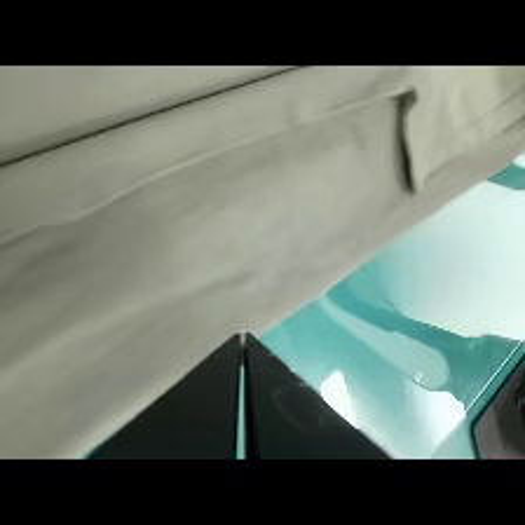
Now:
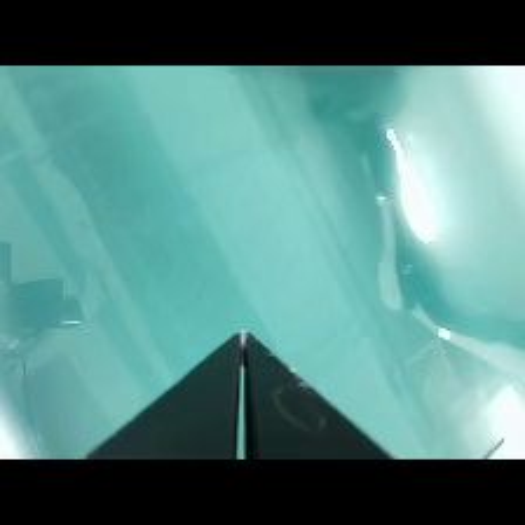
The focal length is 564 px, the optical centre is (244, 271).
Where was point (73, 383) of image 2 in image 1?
out of view
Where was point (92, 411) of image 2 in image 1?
out of view
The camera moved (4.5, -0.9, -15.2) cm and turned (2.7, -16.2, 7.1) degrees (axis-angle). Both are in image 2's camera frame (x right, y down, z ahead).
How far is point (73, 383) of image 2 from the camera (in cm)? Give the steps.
Match in image 1: out of view, so can't triangulate
Depth ≈ 41.8 cm
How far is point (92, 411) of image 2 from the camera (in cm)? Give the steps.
Match in image 1: out of view, so can't triangulate
Depth ≈ 42.2 cm
